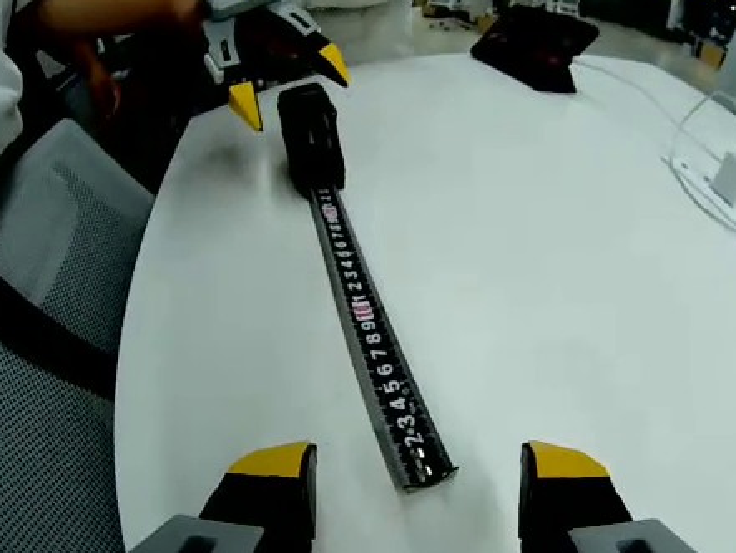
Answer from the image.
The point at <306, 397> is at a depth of 19 cm.
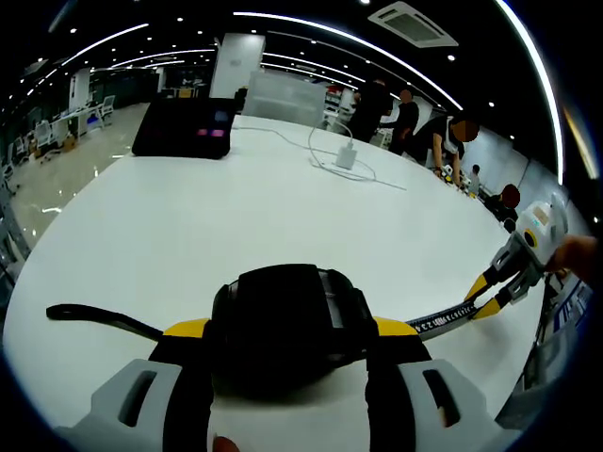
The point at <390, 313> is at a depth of 18 cm.
